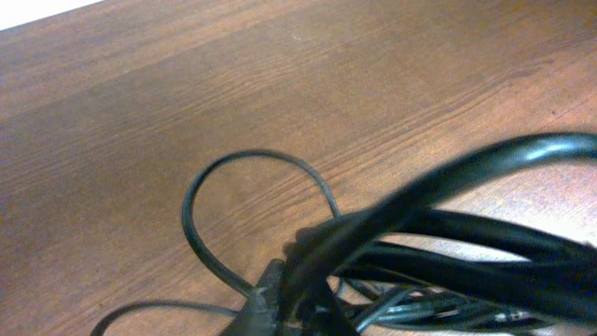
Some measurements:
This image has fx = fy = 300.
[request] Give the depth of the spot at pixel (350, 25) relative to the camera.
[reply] 46.4 cm
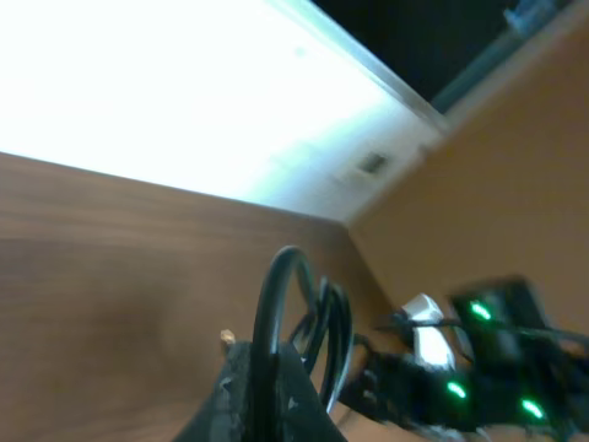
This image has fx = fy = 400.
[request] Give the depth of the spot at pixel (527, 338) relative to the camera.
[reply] 33.9 cm
